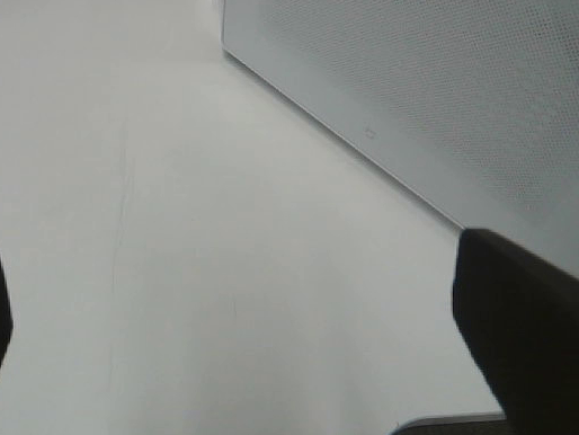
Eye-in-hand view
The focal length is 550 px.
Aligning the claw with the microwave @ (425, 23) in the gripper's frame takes 0.13 m to the right and 0.02 m up.
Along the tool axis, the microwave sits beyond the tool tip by 0.26 m.
